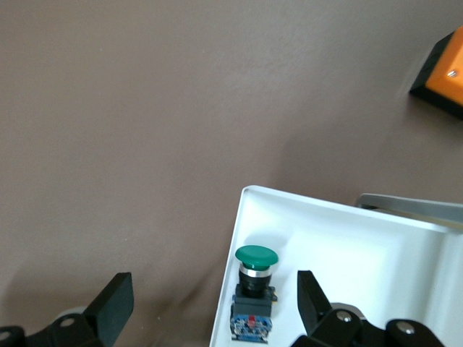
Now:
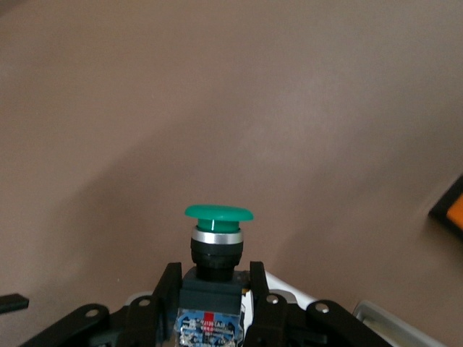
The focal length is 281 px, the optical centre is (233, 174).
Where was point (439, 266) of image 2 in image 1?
[428, 141]
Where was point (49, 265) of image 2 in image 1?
[57, 244]
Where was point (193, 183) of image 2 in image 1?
[169, 126]
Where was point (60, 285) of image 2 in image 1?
[74, 258]
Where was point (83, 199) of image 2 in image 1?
[67, 173]
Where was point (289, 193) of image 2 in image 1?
[267, 110]
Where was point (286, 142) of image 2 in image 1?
[251, 59]
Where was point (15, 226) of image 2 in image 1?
[11, 217]
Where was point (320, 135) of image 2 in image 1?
[283, 42]
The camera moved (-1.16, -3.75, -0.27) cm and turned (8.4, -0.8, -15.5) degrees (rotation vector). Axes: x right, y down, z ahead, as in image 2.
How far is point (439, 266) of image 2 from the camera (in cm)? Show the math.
Match in image 1: (428, 141)
Lens distortion: small
Without the rotation = (428, 141) rotated by (-8.4, 0.8, 15.5) degrees = (431, 236)
Disparity in y = 236 - 266 = -30 px
Pixels from centre = 236 - 174 = 62 px
Depth = (focal length * move down - pixels from centre * move ahead) / disparity = (281 * (-3.75) - 62 * (-0.27)) / (-30) = (-1053.75 - (-16.74)) / (-30) = -1037.01 / (-30) = 34.6 cm
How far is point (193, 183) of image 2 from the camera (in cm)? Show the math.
Match in image 1: (169, 126)
Lens distortion: small
Without the rotation = (169, 126) rotated by (-8.4, 0.8, 15.5) degrees = (184, 153)
Disparity in y = 153 - 183 = -30 px
Pixels from centre = 153 - 174 = -21 px
Depth = (focal length * move down - pixels from centre * move ahead) / disparity = (281 * (-3.75) - (-21) * (-0.27)) / (-30) = (-1053.75 - 5.67) / (-30) = -1059.42 / (-30) = 35.3 cm
